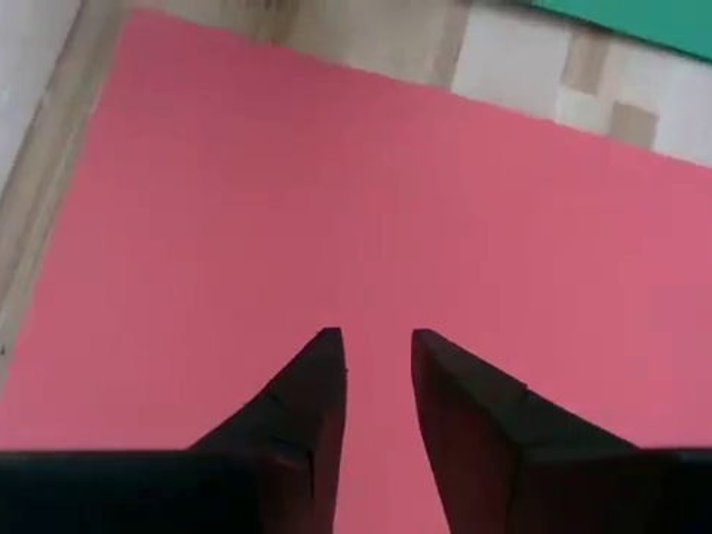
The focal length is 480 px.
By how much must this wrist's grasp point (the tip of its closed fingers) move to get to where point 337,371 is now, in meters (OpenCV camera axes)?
(-0.010, -0.001, -0.028)

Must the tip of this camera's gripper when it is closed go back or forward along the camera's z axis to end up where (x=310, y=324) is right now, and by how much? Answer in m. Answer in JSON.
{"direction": "forward", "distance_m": 0.067}

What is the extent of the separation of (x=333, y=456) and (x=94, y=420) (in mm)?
123

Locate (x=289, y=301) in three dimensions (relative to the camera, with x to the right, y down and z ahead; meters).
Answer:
(-0.024, 0.013, 0.176)

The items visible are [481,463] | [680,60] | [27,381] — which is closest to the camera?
[481,463]

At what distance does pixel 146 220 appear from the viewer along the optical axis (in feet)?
0.571

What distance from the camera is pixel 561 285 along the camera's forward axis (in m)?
0.189

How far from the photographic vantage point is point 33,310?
165 millimetres

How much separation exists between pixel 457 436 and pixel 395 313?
0.341ft

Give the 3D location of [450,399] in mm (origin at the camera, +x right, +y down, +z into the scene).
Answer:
(15, 22, 80)

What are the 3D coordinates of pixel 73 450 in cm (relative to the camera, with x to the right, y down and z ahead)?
(-10.1, 6.5, 16.6)

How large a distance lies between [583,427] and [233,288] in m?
0.134

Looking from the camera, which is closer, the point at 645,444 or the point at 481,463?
the point at 481,463

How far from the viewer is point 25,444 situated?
0.159 m

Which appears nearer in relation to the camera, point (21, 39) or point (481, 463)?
point (481, 463)

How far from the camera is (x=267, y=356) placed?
17.3 cm

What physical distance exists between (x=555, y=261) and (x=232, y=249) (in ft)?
0.409

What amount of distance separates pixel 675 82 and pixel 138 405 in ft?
0.822

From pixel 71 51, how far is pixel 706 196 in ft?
0.854

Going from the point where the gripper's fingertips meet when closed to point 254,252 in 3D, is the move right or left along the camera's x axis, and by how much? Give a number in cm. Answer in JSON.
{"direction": "left", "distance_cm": 4.4}

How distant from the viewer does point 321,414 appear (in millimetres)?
64

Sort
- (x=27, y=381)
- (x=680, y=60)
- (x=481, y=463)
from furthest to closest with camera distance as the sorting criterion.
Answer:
1. (x=680, y=60)
2. (x=27, y=381)
3. (x=481, y=463)

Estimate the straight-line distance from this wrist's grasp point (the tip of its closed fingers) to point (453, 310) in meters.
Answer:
0.079

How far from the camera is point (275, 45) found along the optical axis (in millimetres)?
189

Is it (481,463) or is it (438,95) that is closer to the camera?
(481,463)

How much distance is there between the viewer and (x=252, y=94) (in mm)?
185

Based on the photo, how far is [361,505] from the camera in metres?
0.170
